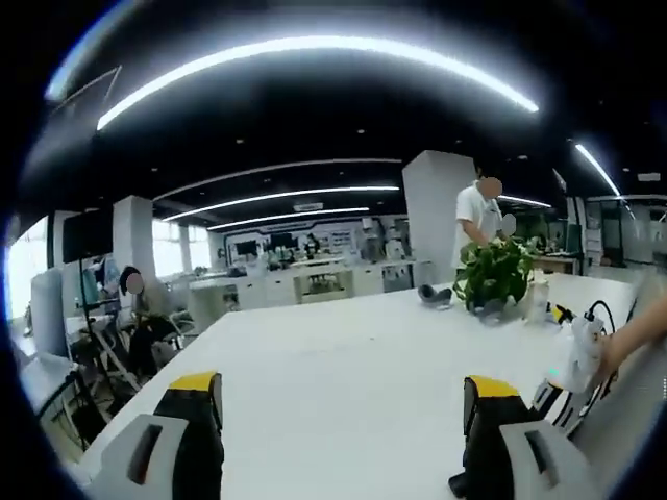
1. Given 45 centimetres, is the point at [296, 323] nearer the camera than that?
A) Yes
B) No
B
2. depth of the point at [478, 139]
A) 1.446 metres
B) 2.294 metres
B
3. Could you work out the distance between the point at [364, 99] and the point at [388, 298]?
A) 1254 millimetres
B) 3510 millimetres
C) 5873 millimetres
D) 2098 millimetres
D
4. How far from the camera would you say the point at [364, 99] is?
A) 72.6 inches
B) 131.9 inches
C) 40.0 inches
A
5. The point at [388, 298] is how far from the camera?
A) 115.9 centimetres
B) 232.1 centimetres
A
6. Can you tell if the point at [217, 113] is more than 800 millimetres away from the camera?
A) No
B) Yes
B
